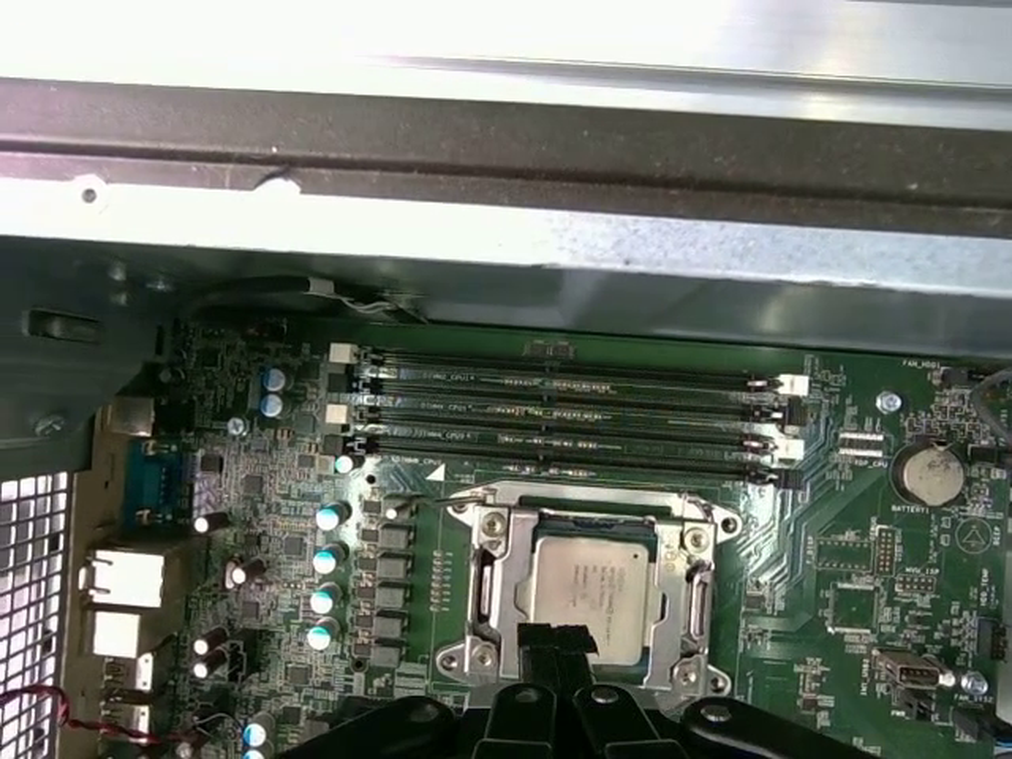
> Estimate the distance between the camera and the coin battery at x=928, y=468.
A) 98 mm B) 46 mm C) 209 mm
C
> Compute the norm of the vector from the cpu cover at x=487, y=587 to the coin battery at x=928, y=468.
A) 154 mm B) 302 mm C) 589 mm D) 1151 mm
A
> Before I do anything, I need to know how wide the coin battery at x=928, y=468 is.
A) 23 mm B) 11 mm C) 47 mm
A
